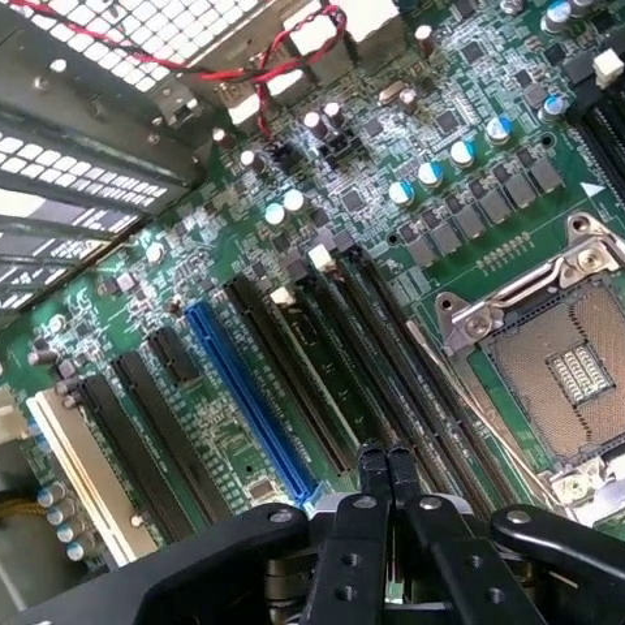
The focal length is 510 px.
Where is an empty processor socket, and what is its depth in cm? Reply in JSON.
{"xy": [582, 376], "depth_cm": 18.9}
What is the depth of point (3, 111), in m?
0.121
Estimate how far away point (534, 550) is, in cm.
9.4
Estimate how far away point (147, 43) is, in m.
0.154
